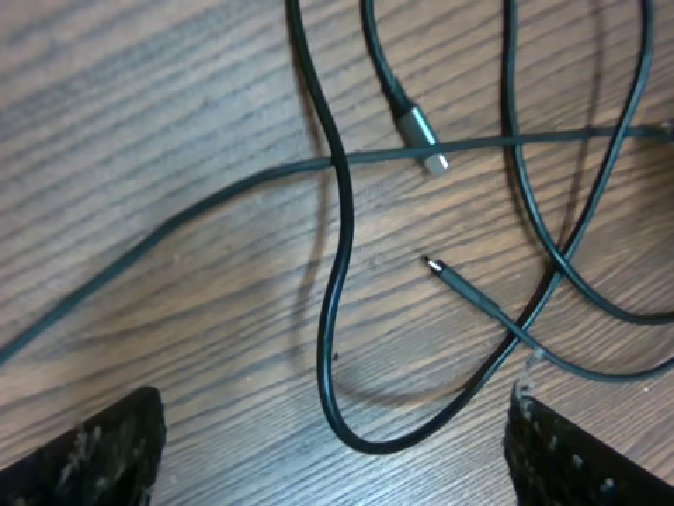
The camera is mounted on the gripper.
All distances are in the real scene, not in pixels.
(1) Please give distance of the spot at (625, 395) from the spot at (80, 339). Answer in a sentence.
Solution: The segment joining the spot at (625, 395) and the spot at (80, 339) has a length of 253 mm.
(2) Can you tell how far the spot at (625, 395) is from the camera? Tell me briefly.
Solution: The camera depth at the spot at (625, 395) is 229 mm.
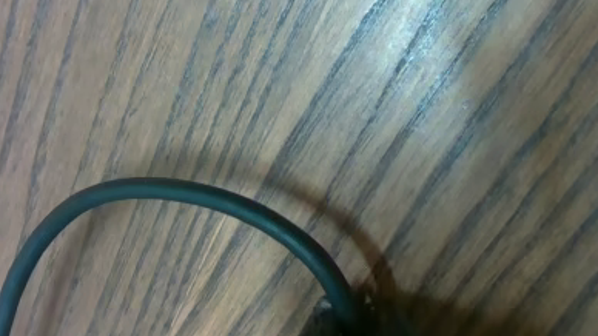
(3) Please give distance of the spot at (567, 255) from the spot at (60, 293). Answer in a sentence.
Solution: The segment joining the spot at (567, 255) and the spot at (60, 293) has a length of 117 mm.
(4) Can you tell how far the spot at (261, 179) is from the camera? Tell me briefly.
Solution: The camera depth at the spot at (261, 179) is 103 mm.
